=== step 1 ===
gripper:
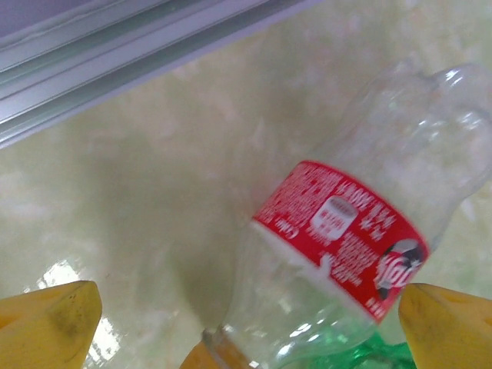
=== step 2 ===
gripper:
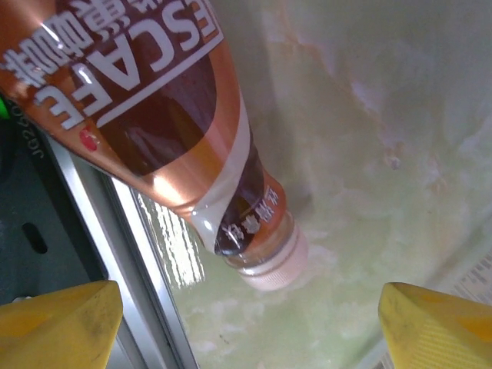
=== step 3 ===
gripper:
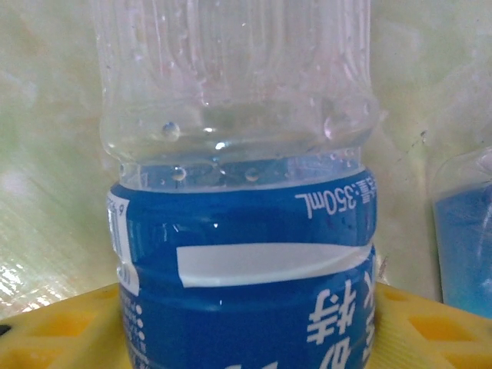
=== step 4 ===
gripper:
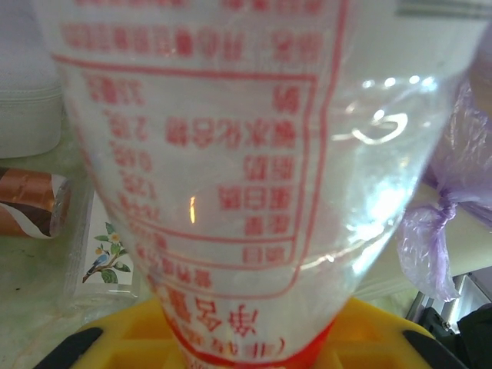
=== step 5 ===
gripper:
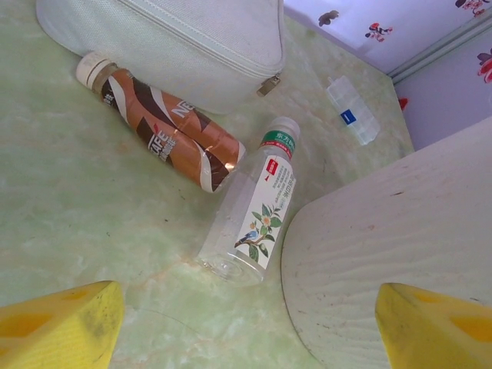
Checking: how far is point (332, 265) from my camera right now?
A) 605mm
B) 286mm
B
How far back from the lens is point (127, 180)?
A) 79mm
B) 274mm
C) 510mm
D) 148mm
B
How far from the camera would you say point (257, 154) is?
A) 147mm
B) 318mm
B
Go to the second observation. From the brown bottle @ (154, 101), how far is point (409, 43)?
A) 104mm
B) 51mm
A
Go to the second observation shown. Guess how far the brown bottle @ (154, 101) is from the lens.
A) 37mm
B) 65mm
B
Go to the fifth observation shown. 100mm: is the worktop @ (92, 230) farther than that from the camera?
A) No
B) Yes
B
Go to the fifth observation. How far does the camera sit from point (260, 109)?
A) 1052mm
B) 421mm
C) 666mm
B
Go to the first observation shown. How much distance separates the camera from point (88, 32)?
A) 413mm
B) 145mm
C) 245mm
B
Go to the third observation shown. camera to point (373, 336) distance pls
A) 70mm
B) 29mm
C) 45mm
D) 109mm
A
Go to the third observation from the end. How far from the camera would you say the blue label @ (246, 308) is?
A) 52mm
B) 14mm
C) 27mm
A
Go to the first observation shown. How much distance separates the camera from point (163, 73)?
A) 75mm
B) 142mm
B
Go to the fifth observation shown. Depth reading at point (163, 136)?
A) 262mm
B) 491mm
A
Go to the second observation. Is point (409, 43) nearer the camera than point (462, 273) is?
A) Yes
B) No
A
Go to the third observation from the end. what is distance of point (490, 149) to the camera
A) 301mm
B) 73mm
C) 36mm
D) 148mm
D
